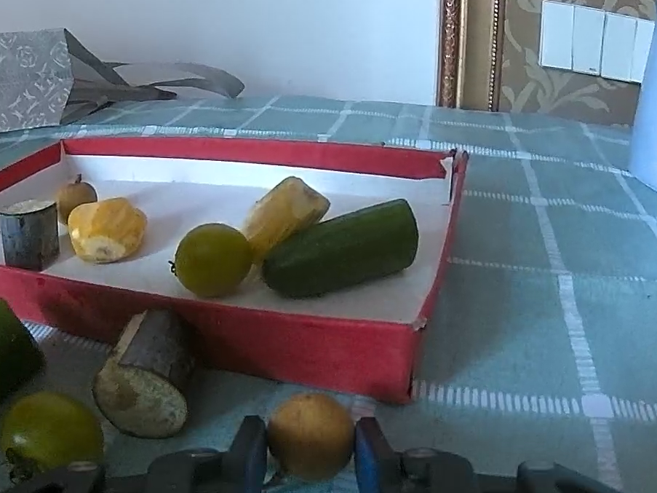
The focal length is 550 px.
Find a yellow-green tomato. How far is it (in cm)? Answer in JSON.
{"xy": [214, 259], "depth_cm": 24.1}
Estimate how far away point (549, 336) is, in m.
0.228
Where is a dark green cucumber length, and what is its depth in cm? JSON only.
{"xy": [341, 250], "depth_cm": 24.6}
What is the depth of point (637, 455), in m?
0.166
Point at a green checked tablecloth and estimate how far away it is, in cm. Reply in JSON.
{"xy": [654, 345], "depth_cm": 21.8}
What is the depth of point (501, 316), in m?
0.244
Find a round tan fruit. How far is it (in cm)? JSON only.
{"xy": [312, 436], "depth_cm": 12.9}
